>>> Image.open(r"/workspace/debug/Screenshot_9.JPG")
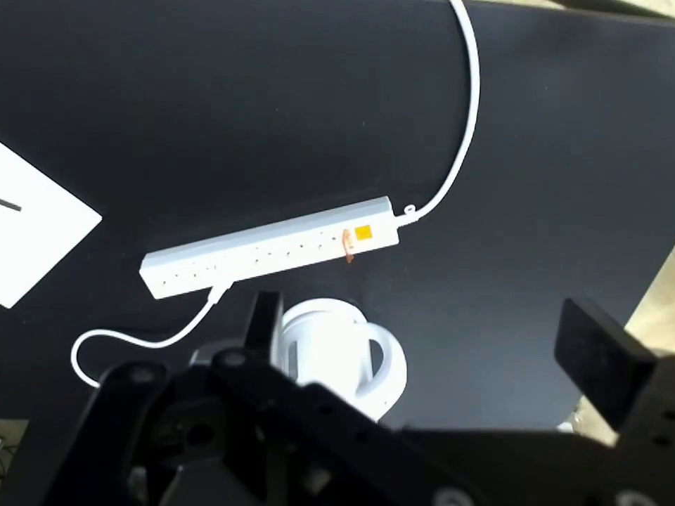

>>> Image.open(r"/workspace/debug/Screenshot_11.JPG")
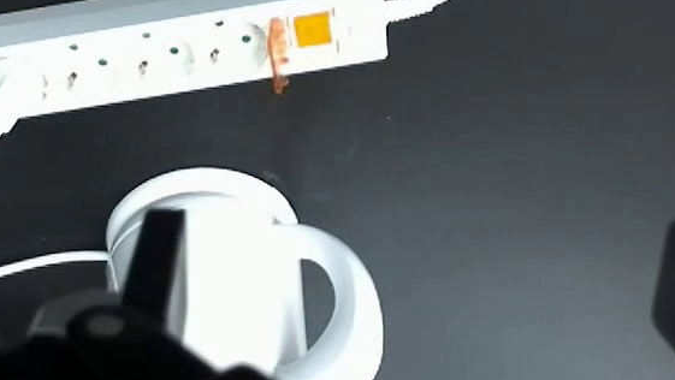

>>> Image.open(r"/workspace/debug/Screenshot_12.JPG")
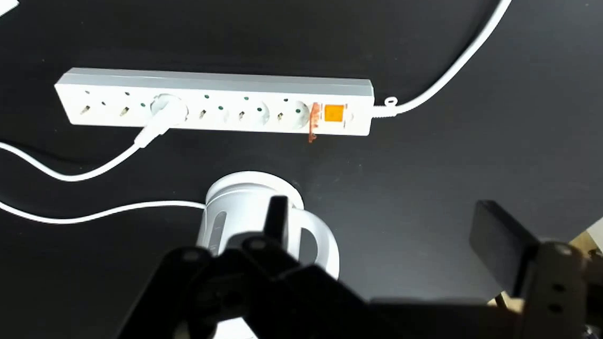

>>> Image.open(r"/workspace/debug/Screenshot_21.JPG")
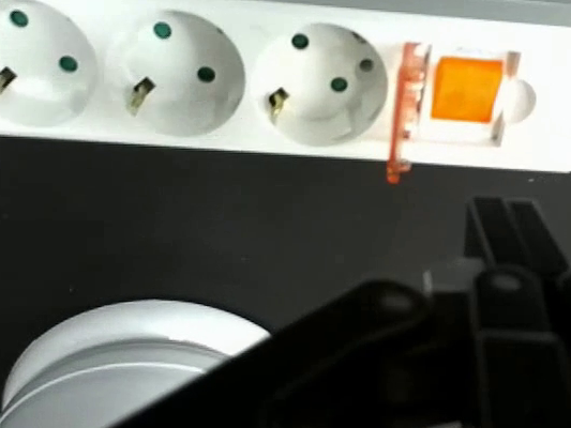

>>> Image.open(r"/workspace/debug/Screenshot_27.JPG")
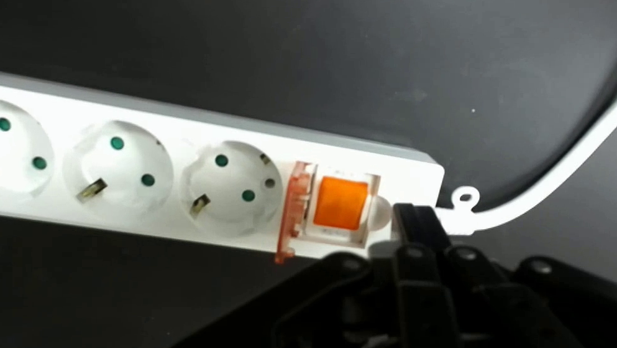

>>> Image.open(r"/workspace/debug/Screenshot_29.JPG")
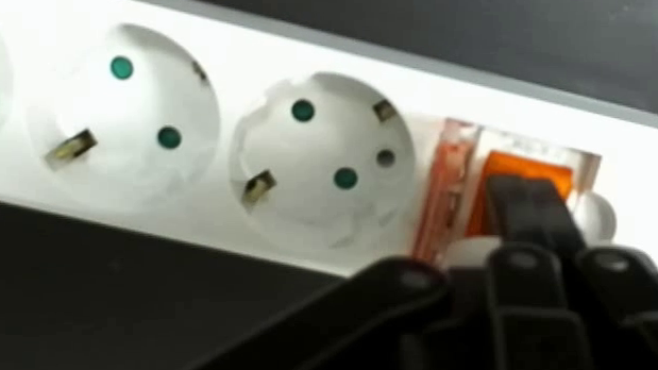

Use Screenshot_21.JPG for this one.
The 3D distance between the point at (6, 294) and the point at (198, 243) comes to eight centimetres.
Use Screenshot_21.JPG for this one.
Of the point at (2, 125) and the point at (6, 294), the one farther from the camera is the point at (6, 294).
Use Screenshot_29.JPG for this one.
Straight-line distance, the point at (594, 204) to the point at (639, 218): one centimetre.
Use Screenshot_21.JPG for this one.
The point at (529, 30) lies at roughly twenty-two centimetres from the camera.
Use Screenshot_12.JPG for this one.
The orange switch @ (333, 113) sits forty-one centimetres from the camera.
